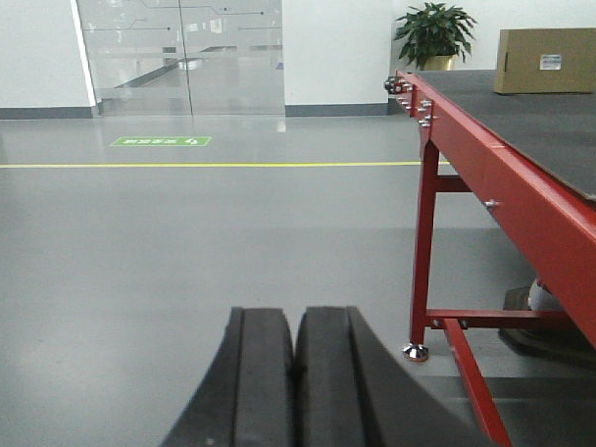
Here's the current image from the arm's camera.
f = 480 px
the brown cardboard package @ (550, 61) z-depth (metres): 1.22
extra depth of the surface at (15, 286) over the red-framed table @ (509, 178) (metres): 1.12
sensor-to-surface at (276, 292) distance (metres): 1.77
